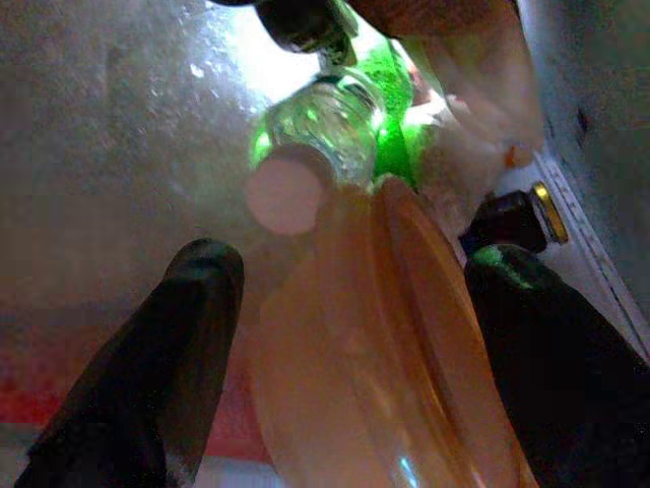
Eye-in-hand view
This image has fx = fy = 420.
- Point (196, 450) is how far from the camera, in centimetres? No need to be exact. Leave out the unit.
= 7
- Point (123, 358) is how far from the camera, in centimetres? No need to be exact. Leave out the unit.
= 6
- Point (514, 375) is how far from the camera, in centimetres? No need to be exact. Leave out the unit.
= 8
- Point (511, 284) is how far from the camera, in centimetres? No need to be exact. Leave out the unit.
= 8
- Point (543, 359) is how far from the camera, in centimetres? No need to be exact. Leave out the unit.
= 7
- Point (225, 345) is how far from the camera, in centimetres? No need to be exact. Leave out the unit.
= 9
